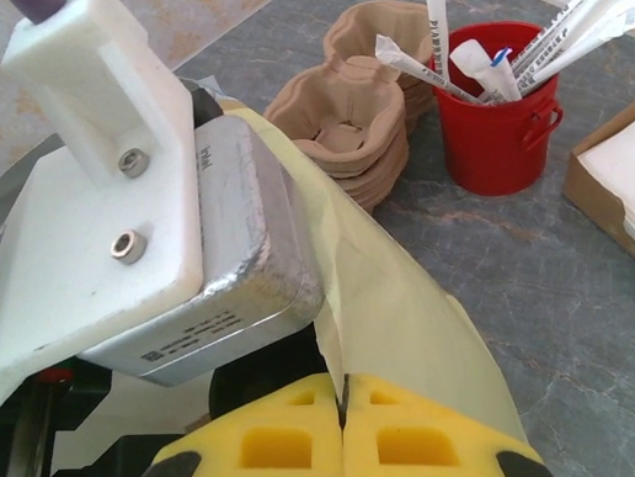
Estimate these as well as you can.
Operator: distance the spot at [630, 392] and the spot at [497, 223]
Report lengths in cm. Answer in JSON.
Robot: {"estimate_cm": 16.0}
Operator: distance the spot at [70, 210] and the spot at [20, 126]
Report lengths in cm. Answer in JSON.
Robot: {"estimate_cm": 71.2}
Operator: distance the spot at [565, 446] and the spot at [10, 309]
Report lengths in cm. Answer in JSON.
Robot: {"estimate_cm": 34.0}
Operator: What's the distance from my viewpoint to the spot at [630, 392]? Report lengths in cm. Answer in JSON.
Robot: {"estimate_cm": 31.8}
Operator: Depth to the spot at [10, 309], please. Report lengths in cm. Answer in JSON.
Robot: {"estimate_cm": 9.1}
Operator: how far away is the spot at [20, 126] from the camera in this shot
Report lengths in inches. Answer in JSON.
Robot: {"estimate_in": 27.1}
